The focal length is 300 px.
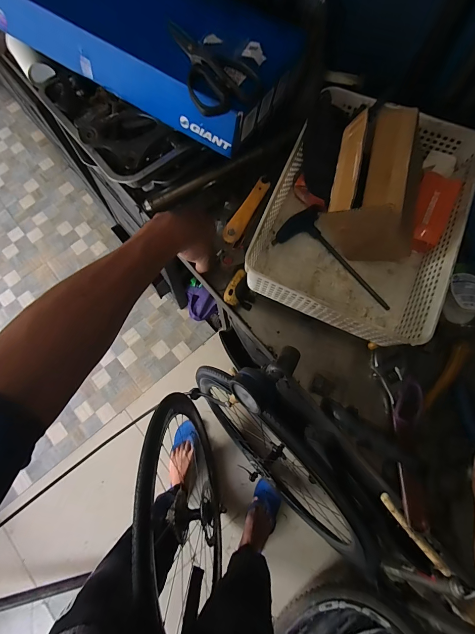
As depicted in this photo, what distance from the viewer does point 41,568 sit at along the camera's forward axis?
117.4 cm

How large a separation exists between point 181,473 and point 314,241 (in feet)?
3.349

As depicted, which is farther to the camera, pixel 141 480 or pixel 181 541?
pixel 181 541

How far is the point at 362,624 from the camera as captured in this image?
96.8 centimetres

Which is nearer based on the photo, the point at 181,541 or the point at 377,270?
the point at 377,270

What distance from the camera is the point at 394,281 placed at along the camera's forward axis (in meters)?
0.458

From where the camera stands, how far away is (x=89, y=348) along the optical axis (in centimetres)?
29.1

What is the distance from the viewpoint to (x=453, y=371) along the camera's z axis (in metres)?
0.445

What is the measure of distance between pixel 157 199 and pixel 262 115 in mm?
206

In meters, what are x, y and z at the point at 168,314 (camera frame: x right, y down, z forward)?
(-0.316, -0.013, 1.379)

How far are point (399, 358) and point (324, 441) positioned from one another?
311 mm

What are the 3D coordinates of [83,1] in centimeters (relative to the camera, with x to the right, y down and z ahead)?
(-22.5, -46.0, 44.3)

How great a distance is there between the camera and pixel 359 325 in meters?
0.385

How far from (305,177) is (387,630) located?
1207mm

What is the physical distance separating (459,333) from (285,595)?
1.131 metres

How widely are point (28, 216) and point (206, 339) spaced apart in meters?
1.104

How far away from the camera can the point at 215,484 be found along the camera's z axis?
1.174 meters

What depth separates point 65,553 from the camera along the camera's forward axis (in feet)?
3.994

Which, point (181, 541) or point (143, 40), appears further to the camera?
point (181, 541)

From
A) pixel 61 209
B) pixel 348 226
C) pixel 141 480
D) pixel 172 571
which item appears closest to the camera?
pixel 348 226

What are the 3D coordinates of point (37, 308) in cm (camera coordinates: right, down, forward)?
(-17.3, -0.8, 26.3)

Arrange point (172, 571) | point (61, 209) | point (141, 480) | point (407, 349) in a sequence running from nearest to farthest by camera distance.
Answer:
point (407, 349)
point (141, 480)
point (172, 571)
point (61, 209)

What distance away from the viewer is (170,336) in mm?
1368
